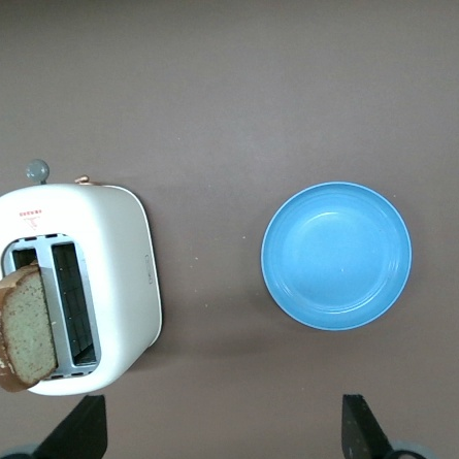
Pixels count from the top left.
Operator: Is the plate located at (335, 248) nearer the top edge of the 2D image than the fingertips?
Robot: yes
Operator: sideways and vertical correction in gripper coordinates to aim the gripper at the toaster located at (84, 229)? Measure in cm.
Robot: left by 15.7 cm, up by 6.4 cm
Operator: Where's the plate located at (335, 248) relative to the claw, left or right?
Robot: right
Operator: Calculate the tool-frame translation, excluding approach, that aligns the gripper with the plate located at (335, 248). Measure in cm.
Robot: right by 12.5 cm, up by 3.4 cm
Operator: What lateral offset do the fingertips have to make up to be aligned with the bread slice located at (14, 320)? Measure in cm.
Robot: left by 20.2 cm
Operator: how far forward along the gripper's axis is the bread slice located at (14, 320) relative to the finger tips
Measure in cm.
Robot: 19.1 cm
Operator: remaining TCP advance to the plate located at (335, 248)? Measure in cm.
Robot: 38.6 cm
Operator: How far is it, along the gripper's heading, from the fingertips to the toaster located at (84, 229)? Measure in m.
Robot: 0.241 m
